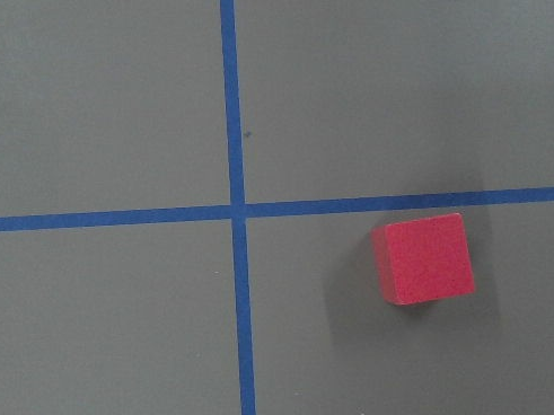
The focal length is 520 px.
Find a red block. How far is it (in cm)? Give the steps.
Position in the image: (422, 254)
Endpoints: (415, 220), (429, 299)
Size in pixels = √((429 − 415)² + (299 − 220)²) = 80 px
Physical size ≈ 5.0 cm
Distance from the camera = focal length × physical size / size in pixels = 520 × 5.0 / 80 = 32.5 cm
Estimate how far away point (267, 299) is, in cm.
37.2
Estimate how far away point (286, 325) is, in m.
0.371
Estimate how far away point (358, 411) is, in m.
0.368
